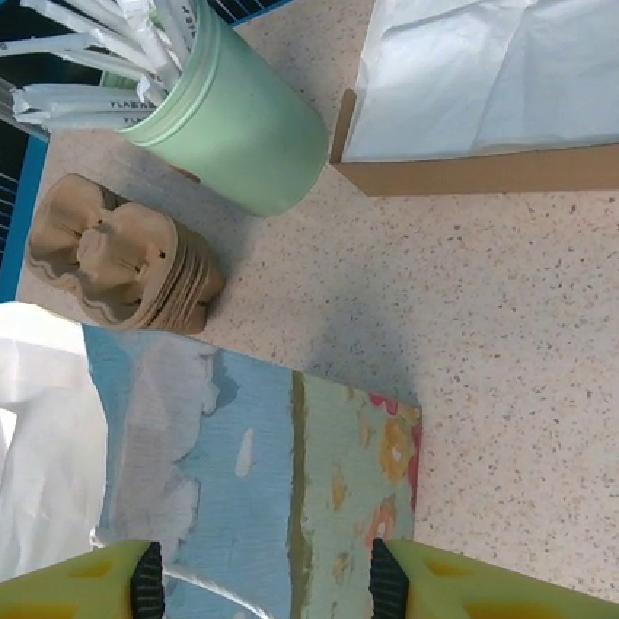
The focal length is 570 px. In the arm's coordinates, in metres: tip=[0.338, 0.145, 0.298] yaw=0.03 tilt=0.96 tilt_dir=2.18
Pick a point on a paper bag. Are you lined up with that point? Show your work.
Paper bag: at (270, 452)
Where the gripper would land if lowered vertically: (585, 538)
Offset right in the image ≈ -0.093 m
Offset up in the image ≈ 0.039 m
Image right, in the arm's axes = (cos(yaw), sin(yaw)) = (cos(0.03), sin(0.03)) = (1.000, 0.030)
Image up, in the arm's axes = (-sin(yaw), cos(yaw)) = (-0.030, 1.000)
Move = offset right * image right + offset up * image up = -0.093 * (1.000, 0.030) + 0.039 * (-0.030, 1.000) = (-0.094, 0.036) m
New position = tip + move = (0.338, 0.145) + (-0.094, 0.036) = (0.244, 0.181) m
Distance to move = sqrt((-0.094)^2 + 0.036^2) = 0.101 m
Lined up (within 0.02 m)? 0.101 >= 0.02, so no
